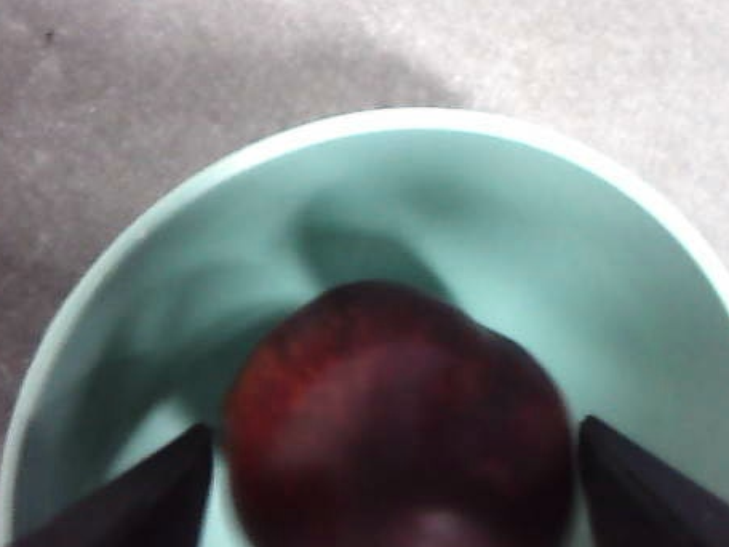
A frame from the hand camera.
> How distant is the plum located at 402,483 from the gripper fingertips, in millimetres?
Approximately 28 mm
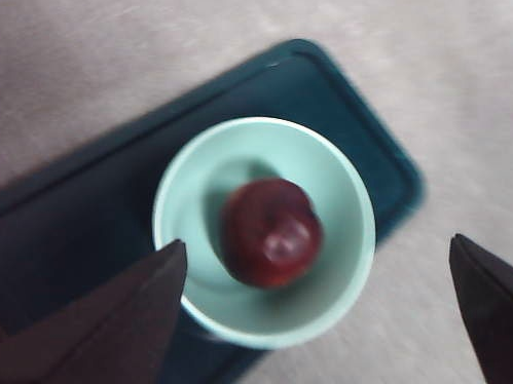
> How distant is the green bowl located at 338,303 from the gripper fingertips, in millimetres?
Approximately 150 mm
